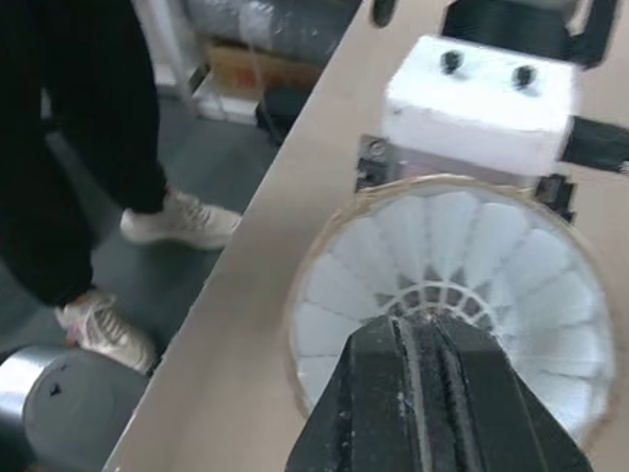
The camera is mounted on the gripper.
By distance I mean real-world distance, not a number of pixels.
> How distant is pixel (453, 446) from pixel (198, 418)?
187 millimetres
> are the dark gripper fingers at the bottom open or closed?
closed, or nearly so
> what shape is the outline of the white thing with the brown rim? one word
round
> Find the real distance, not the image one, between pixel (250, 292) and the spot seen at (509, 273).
Straight line: 157 millimetres.
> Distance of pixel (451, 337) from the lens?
76 millimetres, roughly.
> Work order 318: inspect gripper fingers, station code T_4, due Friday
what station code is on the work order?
T_4
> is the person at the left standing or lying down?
standing
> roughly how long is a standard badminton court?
about 13.4 m
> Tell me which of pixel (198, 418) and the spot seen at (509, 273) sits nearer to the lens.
The spot seen at (509, 273), it seems.
